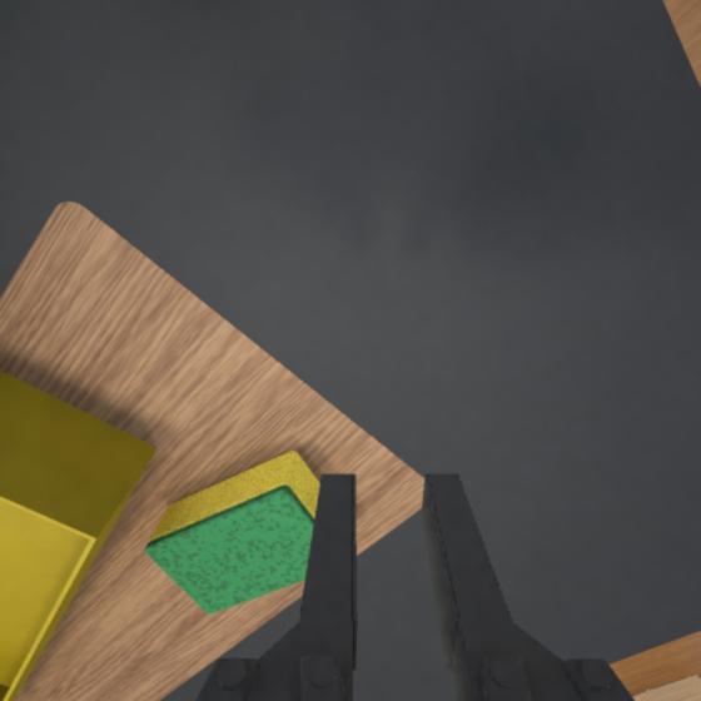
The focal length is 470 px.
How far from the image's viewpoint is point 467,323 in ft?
0.815

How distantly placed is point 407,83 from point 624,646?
418mm

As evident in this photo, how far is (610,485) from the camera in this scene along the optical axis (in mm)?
291

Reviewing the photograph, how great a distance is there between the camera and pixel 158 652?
38.3 cm

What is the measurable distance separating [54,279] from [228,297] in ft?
0.303

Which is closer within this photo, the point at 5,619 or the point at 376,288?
the point at 376,288

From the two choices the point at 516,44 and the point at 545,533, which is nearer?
the point at 516,44

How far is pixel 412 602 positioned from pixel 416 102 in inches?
12.90

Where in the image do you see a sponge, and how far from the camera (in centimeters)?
[240,535], 27.0 centimeters

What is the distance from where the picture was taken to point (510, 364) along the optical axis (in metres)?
0.258

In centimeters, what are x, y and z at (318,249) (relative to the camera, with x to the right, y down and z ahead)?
(-1.6, -5.1, 23.5)

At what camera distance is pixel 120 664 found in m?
0.392

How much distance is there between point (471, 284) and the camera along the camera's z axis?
23.9 centimetres

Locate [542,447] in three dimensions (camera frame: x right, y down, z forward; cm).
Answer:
(11.6, 5.8, 28.1)

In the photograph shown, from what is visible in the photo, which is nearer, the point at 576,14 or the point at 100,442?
the point at 576,14

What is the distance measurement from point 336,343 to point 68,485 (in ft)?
0.515

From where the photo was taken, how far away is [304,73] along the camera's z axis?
0.662 feet

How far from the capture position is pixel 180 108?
21.0cm
